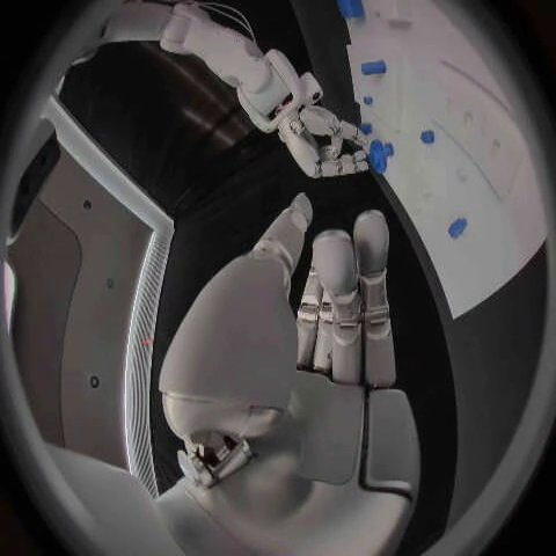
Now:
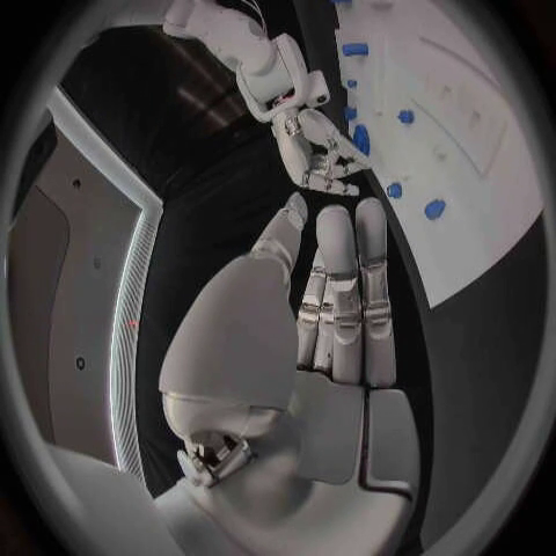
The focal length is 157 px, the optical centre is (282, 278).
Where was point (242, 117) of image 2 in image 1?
[248, 135]
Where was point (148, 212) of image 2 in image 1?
[160, 232]
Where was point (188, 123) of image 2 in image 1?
[195, 143]
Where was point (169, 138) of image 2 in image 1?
[178, 159]
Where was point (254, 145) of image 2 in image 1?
[262, 162]
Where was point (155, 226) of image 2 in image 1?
[167, 246]
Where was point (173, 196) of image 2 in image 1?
[183, 216]
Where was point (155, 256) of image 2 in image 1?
[168, 276]
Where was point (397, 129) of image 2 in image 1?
[418, 148]
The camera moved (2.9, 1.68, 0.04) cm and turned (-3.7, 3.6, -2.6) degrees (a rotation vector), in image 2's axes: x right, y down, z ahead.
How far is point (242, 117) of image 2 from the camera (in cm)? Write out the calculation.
Same point in image 1: (248, 135)
Lens distortion: too large to triangulate
Estimated depth ≈ 97.7 cm
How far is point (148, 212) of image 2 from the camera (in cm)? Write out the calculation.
Same point in image 1: (160, 232)
Lens distortion: too large to triangulate
Estimated depth ≈ 117.8 cm
